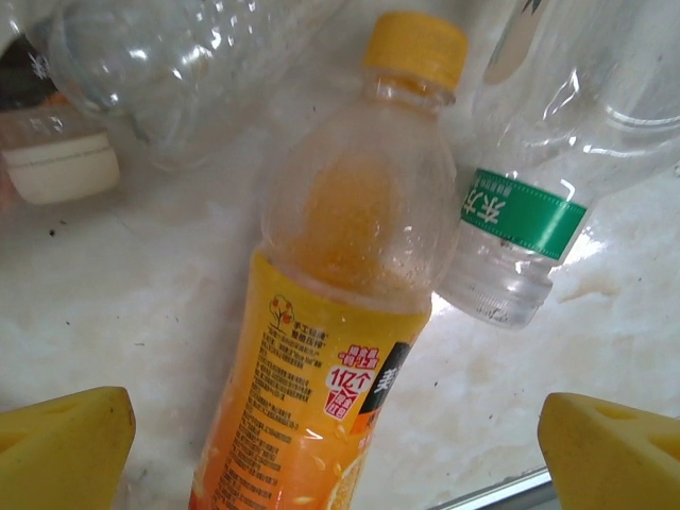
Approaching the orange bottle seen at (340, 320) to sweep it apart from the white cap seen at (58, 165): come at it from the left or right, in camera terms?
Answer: Left.
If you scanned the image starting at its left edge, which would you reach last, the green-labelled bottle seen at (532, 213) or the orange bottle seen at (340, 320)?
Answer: The green-labelled bottle.
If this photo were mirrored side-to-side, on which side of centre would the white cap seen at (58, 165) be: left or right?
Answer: Right.
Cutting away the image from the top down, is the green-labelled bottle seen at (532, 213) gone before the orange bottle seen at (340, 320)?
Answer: Yes.
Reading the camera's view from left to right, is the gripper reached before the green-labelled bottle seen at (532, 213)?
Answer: Yes.
